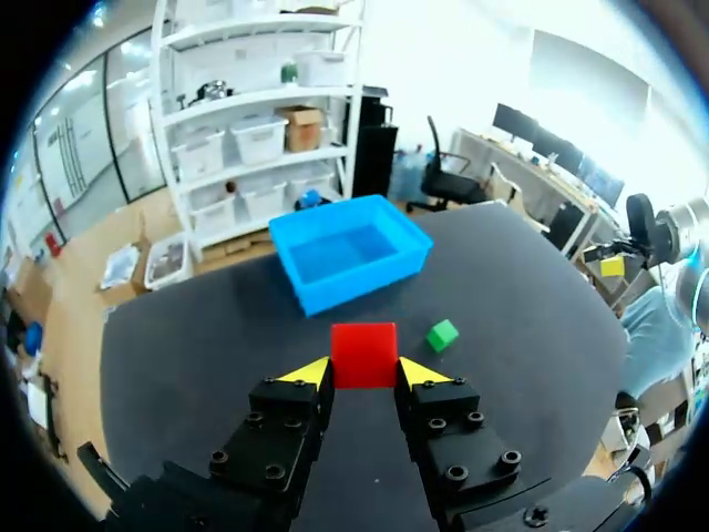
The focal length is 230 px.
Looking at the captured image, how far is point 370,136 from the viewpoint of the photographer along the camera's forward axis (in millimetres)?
1464

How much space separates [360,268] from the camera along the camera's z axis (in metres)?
0.315

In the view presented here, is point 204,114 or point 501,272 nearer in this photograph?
point 501,272

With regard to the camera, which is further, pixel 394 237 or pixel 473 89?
pixel 473 89

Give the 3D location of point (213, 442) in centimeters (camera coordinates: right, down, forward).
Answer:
(-18.4, 20.8, 18.0)

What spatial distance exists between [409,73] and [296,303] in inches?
88.43

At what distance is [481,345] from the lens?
32.6 cm

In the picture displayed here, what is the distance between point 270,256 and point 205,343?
19.8 centimetres

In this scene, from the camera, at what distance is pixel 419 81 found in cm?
161.5

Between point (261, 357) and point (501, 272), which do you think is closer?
point (261, 357)

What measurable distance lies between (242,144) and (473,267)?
1.192 m

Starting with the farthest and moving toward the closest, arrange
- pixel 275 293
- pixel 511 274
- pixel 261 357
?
pixel 511 274
pixel 275 293
pixel 261 357

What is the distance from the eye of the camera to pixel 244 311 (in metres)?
0.320

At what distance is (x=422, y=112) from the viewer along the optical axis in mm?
1868

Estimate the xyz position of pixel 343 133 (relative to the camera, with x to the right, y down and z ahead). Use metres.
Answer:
(-0.161, -1.075, 1.597)

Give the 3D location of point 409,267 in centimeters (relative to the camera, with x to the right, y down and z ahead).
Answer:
(7.5, -0.6, 38.8)

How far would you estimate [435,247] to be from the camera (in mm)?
482

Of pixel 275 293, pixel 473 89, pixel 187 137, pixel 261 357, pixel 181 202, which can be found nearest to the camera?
pixel 261 357

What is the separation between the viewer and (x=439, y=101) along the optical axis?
1844mm

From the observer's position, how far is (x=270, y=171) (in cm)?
141.3

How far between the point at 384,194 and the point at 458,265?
5.305ft

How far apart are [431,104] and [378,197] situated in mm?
2156

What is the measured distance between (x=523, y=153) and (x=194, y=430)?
9.477 ft
